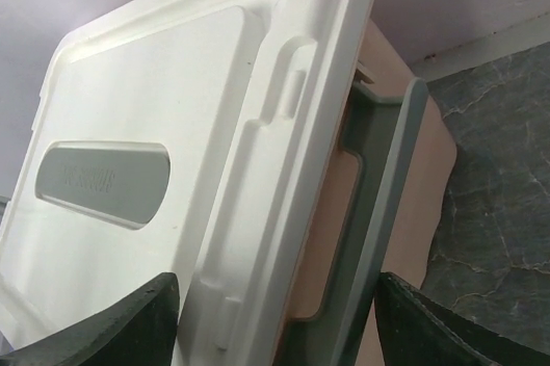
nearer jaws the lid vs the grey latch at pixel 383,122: The grey latch
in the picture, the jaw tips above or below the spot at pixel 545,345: Above
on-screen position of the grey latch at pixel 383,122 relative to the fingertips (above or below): Above
